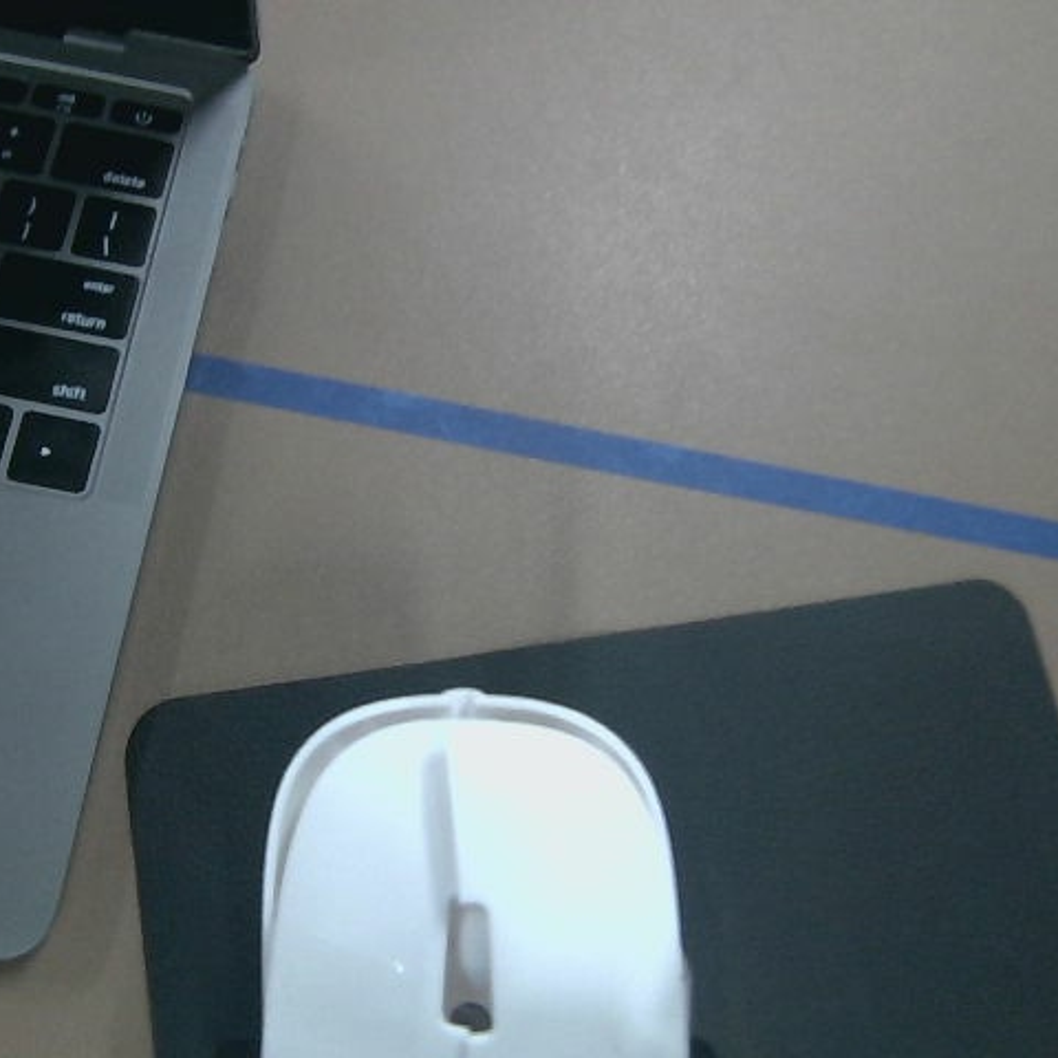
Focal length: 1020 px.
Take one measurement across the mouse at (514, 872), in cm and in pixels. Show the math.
Real size ~ 7.4 cm
Edge pixels: (263, 872), (673, 872)
Size in the image = 673 - 263 = 410 px
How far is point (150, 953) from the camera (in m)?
0.20
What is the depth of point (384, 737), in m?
0.18
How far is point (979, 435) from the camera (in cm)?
25.3
